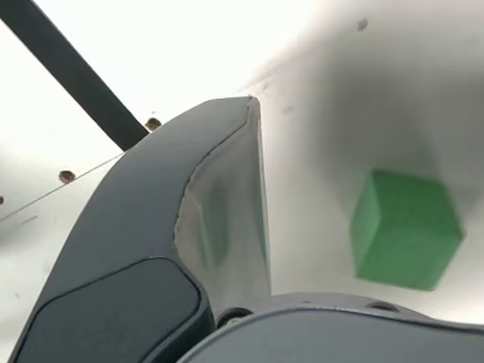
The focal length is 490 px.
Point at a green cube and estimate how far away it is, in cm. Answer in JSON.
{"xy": [404, 223], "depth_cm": 22.2}
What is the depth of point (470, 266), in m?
0.28
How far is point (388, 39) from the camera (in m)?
0.21
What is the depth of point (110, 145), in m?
0.26
